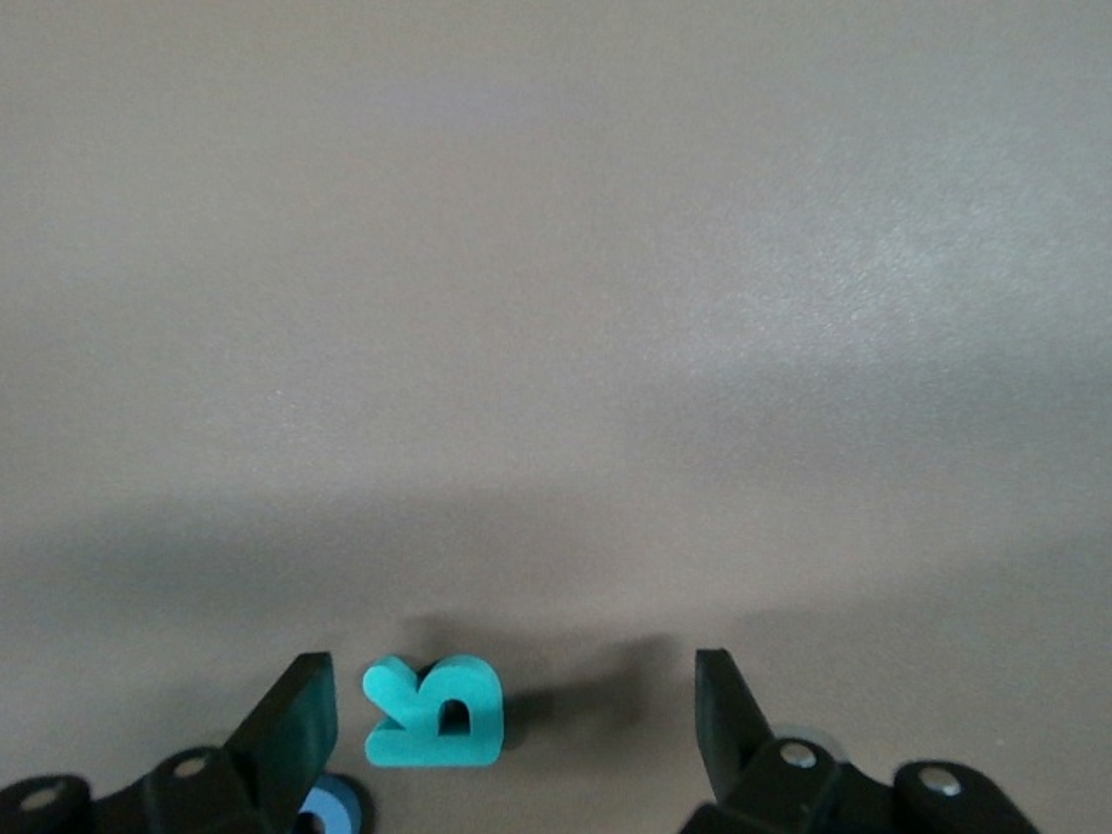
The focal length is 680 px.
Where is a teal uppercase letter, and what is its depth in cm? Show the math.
Pixel: (435, 711)
Endpoints: (383, 711), (504, 711)
Size in pixels = 504 − 383 = 121 px
True size ≈ 3.0 cm
Distance = focal length × true size ÷ size in pixels = 680 × 3.0 ÷ 121 = 16.9 cm
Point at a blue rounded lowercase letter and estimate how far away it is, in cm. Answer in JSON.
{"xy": [336, 808], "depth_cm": 16.8}
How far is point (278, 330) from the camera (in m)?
0.178
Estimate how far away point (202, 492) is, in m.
0.178
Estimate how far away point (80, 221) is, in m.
0.181
